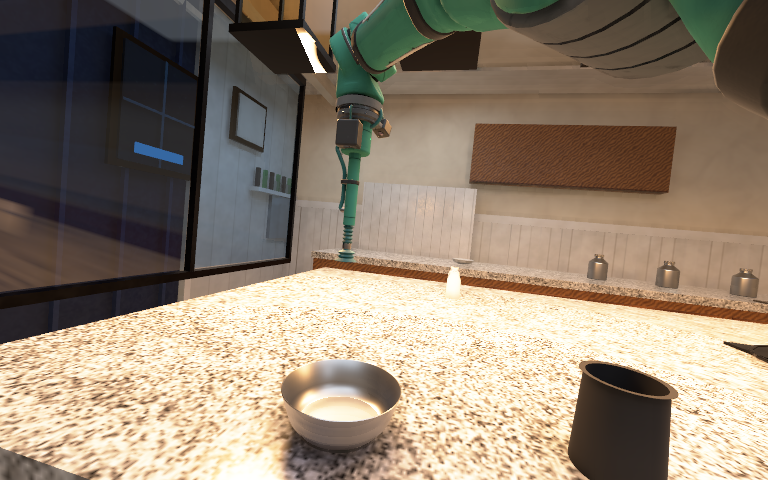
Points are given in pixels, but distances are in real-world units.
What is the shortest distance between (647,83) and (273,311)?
15.130 feet

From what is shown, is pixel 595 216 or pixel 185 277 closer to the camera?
pixel 185 277

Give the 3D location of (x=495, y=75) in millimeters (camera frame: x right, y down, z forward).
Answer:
(1310, -1933, 3617)

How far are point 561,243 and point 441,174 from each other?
1.76m

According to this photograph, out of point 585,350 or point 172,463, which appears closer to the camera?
point 172,463

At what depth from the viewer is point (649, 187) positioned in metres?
3.55

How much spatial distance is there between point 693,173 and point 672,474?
4635 millimetres

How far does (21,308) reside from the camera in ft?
6.19

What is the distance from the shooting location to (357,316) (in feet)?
3.43

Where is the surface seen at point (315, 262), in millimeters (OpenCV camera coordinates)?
(-742, 244, 3336)

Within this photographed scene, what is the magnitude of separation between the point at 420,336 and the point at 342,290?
0.62 metres

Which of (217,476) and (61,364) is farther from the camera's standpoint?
(61,364)

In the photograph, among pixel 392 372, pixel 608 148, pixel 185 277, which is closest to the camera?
pixel 392 372

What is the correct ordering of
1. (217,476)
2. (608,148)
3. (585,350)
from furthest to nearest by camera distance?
(608,148) > (585,350) > (217,476)

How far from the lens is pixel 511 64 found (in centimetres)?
344.8

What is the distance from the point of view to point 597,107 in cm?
380.2

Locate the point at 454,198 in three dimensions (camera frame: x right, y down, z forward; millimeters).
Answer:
(910, -536, 3974)

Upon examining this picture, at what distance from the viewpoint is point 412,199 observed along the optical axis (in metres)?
4.10

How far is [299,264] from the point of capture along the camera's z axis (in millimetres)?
4682

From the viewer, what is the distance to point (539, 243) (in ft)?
12.89

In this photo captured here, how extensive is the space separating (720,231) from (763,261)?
499mm

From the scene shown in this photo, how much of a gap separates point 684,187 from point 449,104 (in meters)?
2.96

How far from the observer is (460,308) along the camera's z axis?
1.31 metres
